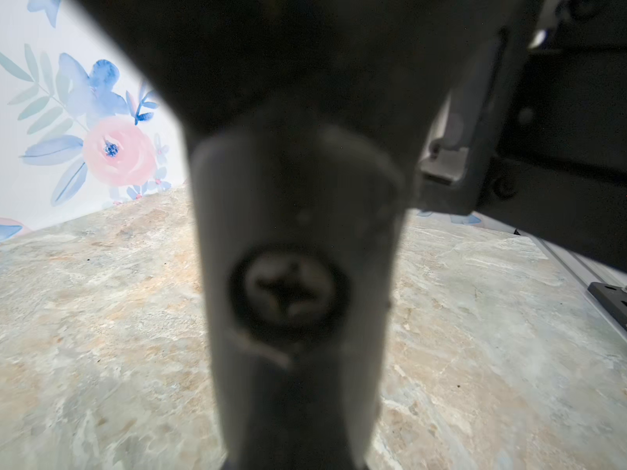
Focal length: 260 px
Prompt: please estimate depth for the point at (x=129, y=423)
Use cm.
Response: 15.8 cm

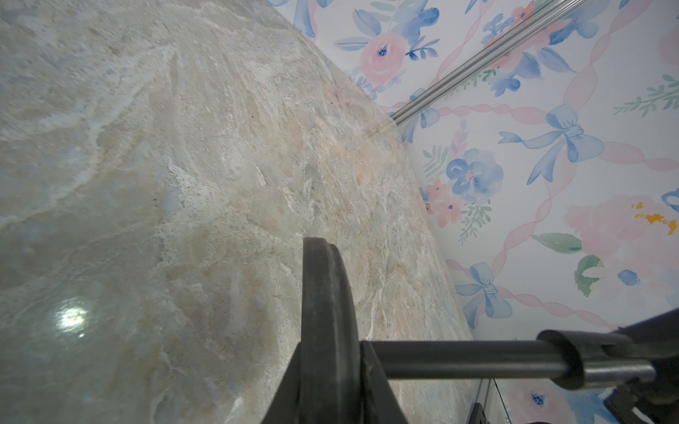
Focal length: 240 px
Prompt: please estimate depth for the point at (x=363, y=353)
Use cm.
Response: 8.4 cm

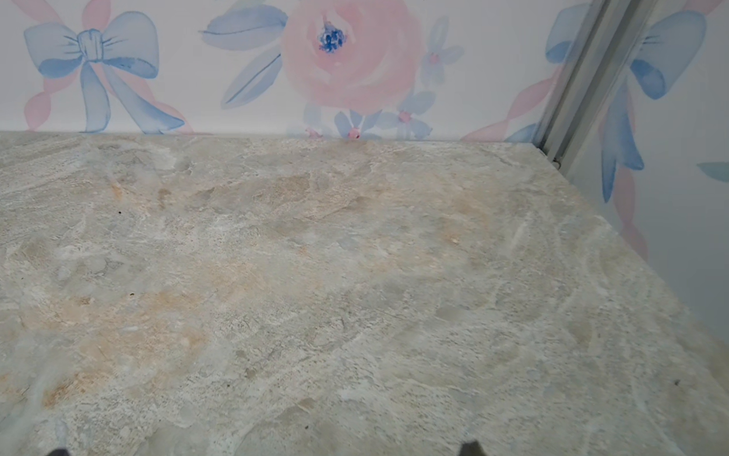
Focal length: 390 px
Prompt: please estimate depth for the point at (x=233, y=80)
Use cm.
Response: 42.4 cm

